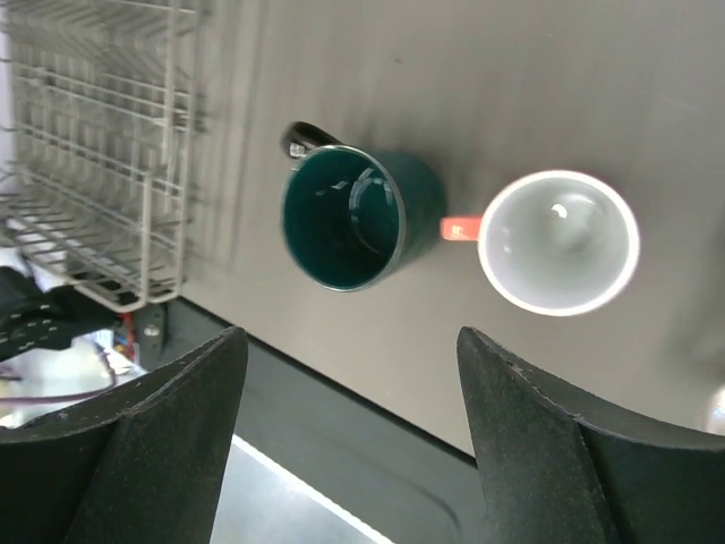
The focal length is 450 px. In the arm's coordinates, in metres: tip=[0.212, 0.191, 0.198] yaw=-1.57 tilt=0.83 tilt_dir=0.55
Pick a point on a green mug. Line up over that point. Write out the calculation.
Green mug: pixel (364, 210)
Going straight down, the gripper lands at: (489, 261)
Gap right in the image ≈ -0.094 m
Gap up in the image ≈ 0.032 m
Image right, in the arm's axes = (cos(yaw), sin(yaw)) = (cos(-1.57), sin(-1.57)) = (0.001, -1.000)
Image up, in the arm's axes = (-sin(yaw), cos(yaw)) = (1.000, 0.001)
Move = gap right · image right + gap up · image up = -0.094 · (0.001, -1.000) + 0.032 · (1.000, 0.001) = (0.032, 0.094) m
Target = tip + move = (0.212, 0.191) + (0.032, 0.094) = (0.244, 0.285) m
Length of the move = √(0.032² + 0.094²) = 0.099 m
Lined up before moving (within 0.02 m)? 0.099 ≥ 0.02, so no
